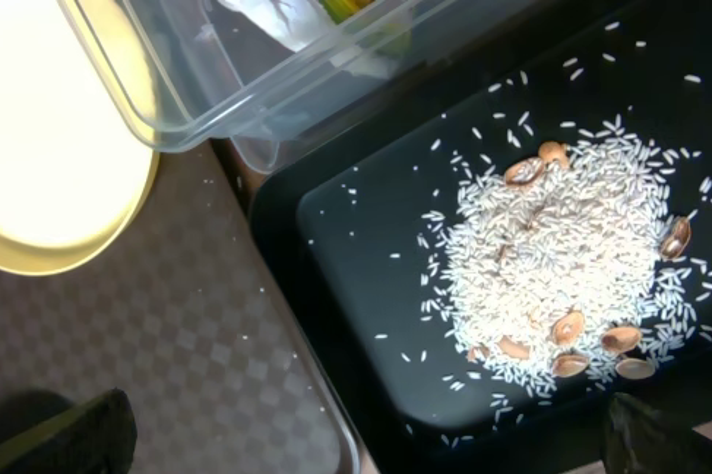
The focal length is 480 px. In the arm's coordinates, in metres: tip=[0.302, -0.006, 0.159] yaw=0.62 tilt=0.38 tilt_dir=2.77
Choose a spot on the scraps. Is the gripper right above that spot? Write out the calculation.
Scraps: at (570, 264)
Going straight down, the gripper lands at: (428, 292)
Gap right in the image ~ 0.071 m
Gap up in the image ~ 0.017 m
Image right, in the arm's axes = (cos(yaw), sin(yaw)) = (cos(0.62), sin(0.62)) = (0.814, 0.581)
Image up, in the arm's axes = (-sin(yaw), cos(yaw)) = (-0.581, 0.814)
Move = gap right * image right + gap up * image up = 0.071 * (0.814, 0.581) + 0.017 * (-0.581, 0.814) = (0.048, 0.055) m
New position = tip + move = (0.302, -0.006) + (0.048, 0.055) = (0.350, 0.049) m
Length of the move = sqrt(0.048**2 + 0.055**2) = 0.073 m
Lined up (within 0.02 m)? 0.073 >= 0.02, so no
